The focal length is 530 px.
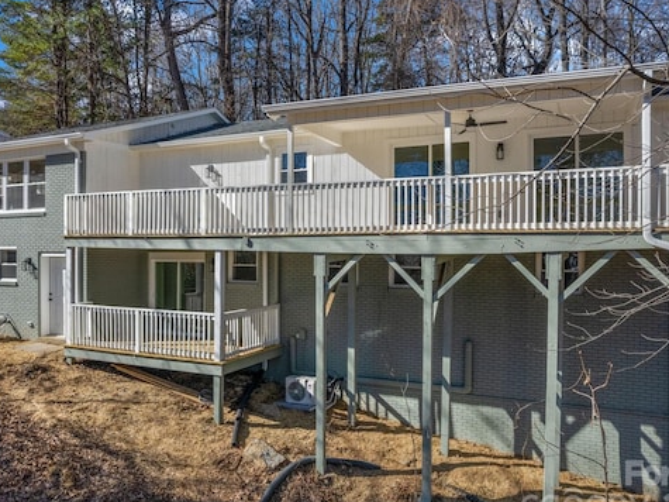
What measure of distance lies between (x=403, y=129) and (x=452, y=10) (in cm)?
996

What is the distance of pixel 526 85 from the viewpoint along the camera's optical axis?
7544mm

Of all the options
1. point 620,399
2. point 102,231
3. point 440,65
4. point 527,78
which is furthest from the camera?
point 440,65

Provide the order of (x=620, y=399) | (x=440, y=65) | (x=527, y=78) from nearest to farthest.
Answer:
(x=527, y=78), (x=620, y=399), (x=440, y=65)

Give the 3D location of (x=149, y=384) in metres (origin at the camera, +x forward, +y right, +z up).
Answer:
(10.88, -3.85, -2.77)

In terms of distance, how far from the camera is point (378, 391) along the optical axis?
10671 millimetres

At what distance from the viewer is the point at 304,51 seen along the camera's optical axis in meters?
25.7

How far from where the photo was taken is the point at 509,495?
8.30m

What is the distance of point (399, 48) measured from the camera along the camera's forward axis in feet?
68.4

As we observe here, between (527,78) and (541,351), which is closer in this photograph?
(527,78)

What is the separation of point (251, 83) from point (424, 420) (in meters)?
22.2

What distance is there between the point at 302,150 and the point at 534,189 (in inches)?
220

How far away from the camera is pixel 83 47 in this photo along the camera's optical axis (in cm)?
2186

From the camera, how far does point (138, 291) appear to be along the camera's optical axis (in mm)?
13039

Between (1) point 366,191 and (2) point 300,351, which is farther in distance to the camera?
(2) point 300,351

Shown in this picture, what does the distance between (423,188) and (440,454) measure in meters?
4.75

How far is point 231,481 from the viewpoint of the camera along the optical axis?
813 centimetres

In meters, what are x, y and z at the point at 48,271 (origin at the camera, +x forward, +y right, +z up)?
(12.83, -7.09, -0.50)

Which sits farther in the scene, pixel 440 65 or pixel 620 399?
pixel 440 65

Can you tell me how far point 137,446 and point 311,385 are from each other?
3.46 metres

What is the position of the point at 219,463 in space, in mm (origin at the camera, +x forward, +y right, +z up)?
(8569, -1889, -3454)

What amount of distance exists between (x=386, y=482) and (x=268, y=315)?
13.9ft

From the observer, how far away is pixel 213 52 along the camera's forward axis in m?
25.2
